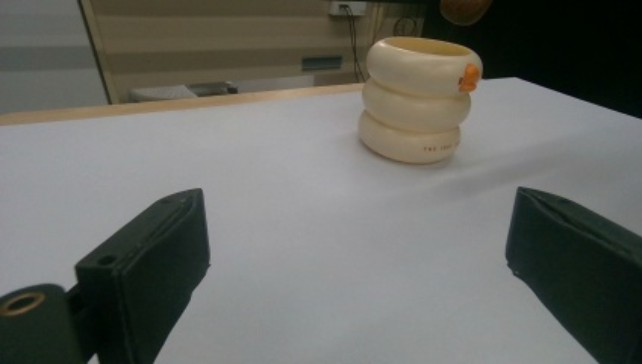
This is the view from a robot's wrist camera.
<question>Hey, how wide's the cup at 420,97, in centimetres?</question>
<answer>Somewhere near 9.7cm.</answer>
